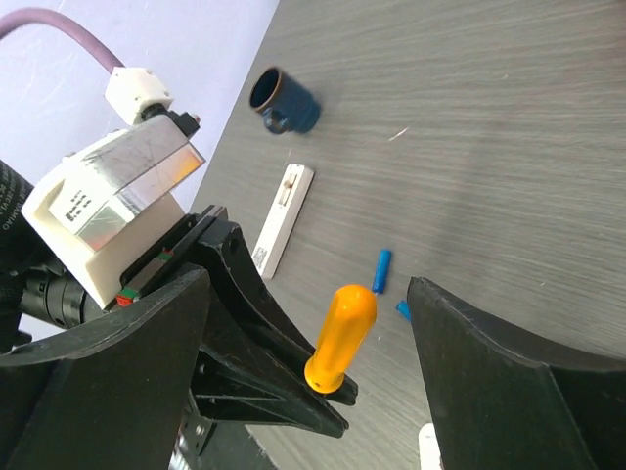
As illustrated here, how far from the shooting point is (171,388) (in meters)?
0.112

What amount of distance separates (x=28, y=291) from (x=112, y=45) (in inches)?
23.20

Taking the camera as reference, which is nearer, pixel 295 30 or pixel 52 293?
pixel 52 293

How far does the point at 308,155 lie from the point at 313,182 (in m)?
0.048

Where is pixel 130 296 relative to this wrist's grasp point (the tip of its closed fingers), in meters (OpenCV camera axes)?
(-0.070, 0.007, 0.002)

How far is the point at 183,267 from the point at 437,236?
241 mm

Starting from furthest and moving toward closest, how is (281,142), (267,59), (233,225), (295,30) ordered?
(267,59)
(295,30)
(281,142)
(233,225)

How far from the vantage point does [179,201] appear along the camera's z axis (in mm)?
770

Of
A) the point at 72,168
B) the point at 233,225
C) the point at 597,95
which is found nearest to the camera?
the point at 72,168

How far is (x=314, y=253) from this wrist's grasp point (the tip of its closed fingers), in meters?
0.298

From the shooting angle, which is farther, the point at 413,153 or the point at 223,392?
the point at 413,153

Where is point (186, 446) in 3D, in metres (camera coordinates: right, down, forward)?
(-0.170, 0.281, 0.503)

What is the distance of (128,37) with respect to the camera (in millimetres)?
648

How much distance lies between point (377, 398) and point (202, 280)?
0.251 metres

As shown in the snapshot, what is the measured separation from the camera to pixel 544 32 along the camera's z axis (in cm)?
32.5

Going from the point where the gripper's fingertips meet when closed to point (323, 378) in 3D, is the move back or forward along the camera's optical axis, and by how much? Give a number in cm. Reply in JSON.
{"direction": "forward", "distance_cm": 2.9}

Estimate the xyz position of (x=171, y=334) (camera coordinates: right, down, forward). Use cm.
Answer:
(-4.2, 2.9, 11.1)

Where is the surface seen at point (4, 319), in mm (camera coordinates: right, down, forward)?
(-174, 48, 212)

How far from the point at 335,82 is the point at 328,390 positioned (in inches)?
17.18

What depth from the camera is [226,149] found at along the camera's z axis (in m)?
0.692

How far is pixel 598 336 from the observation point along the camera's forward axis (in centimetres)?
24.0

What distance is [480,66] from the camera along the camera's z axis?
36.2cm

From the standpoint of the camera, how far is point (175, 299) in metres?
0.114

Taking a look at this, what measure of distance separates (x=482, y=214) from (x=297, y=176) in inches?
9.30

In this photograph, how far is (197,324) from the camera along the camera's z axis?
5.35 inches

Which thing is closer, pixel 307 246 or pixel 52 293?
pixel 52 293

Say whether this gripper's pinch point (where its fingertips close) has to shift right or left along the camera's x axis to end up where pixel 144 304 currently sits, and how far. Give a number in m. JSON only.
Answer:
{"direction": "left", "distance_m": 0.045}
